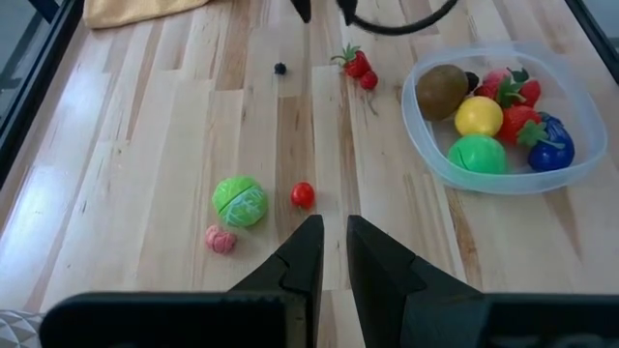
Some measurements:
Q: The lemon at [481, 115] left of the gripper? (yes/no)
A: no
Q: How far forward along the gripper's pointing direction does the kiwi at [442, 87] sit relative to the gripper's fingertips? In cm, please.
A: approx. 23.1 cm
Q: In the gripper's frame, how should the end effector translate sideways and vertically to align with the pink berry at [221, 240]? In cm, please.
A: 9.3 cm left / 9.7 cm down
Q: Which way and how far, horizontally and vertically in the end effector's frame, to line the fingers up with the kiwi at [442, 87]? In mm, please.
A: 121 mm right / 33 mm up
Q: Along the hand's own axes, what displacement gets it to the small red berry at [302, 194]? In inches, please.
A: 0.8 in left / 2.5 in down / 7.1 in forward
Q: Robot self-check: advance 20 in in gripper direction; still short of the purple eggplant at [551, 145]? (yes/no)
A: no
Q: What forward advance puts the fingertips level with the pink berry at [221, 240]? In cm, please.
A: approx. 15.3 cm
